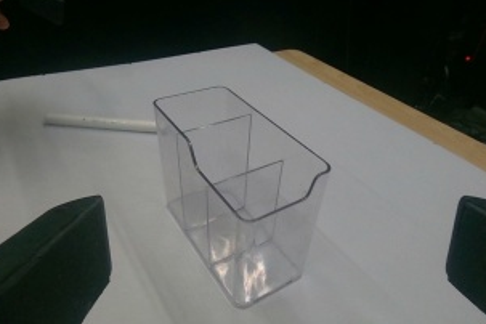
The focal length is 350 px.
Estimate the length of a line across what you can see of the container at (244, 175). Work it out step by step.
Actual size ≈ 15.6 cm
Opposite edges: (185, 94), (302, 266)
Apparent size = √((302 − 185)² + (266 − 94)²) = 208 px
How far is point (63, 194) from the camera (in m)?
0.32
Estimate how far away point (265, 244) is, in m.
0.21
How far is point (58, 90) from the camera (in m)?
0.48
